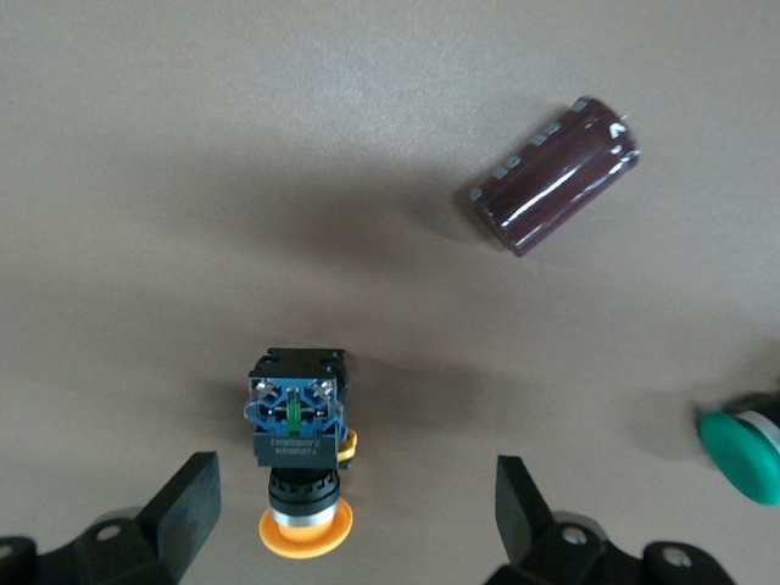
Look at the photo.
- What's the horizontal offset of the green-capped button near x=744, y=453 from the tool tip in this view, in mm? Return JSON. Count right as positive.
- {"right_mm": 150}
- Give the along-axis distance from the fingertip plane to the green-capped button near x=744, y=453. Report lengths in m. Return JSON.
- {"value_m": 0.02}
